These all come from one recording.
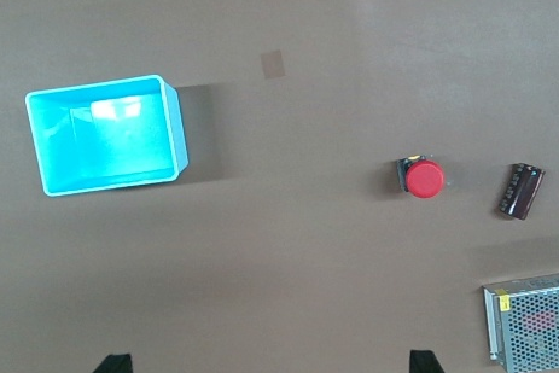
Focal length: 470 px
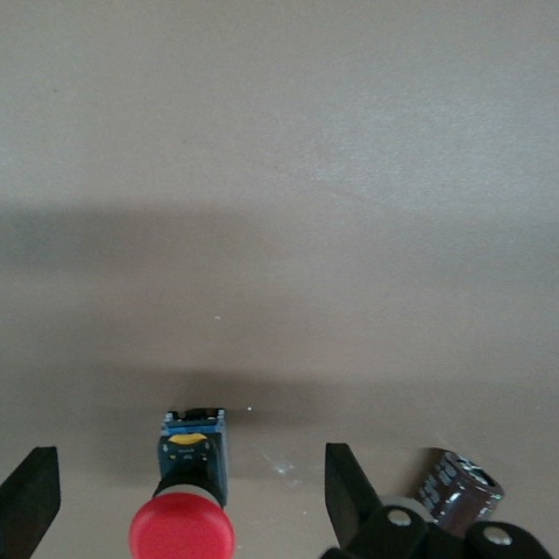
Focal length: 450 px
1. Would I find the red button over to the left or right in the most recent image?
Left
